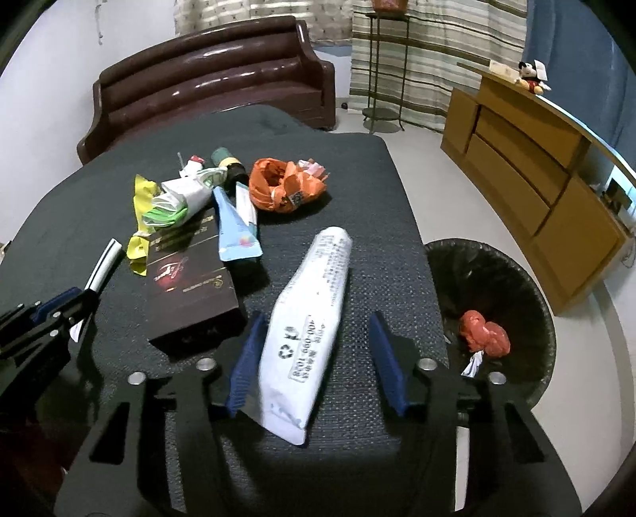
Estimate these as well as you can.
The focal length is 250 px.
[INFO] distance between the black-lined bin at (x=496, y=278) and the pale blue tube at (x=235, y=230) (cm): 32.6
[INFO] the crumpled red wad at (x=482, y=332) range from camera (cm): 27.1
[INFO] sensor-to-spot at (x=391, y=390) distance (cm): 7.2
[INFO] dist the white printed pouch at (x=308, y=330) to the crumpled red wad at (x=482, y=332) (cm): 30.2
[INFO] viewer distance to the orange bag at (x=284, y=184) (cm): 14.9
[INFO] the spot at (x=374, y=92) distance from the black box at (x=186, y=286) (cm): 191.1
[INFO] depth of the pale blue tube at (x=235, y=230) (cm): 12.2
